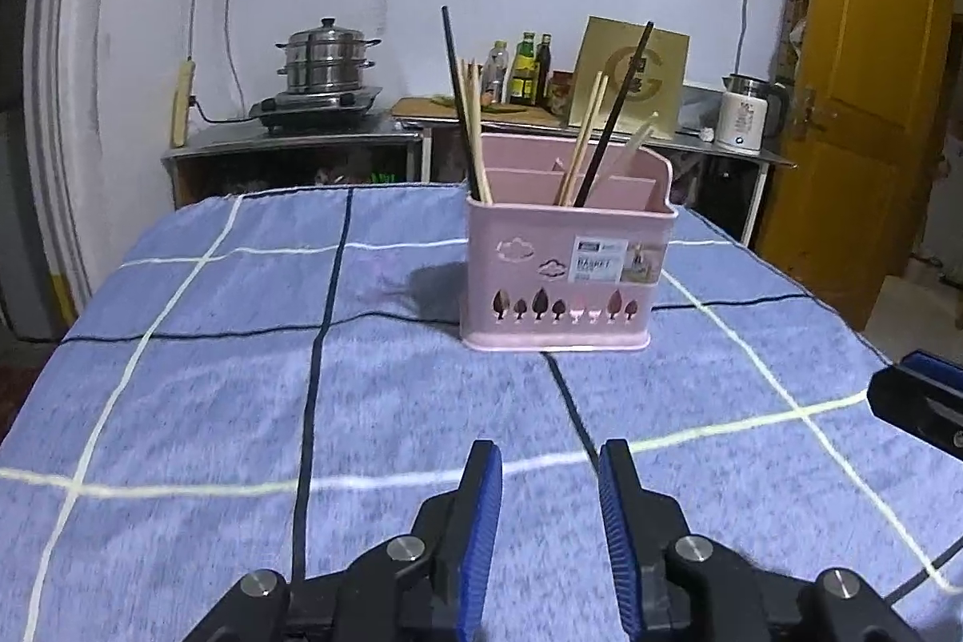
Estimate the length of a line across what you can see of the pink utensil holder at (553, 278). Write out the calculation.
Actual size ≈ 13.8 cm
Opposite edges: (468, 240), (665, 251)
Size in pixels = sqrt((665 - 468)^2 + (251 - 240)^2) = 197 px
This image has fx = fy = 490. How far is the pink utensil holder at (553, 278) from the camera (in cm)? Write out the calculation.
Depth = focal length * actual size / size in pixels = 490 * 13.8 / 197 = 34.3 cm
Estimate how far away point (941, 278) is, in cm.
302.2
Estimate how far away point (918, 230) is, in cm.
283.3
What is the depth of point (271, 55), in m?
1.28
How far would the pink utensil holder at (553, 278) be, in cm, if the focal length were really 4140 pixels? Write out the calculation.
Depth = focal length * actual size / size in pixels = 4140 * 13.8 / 197 = 290.0 cm
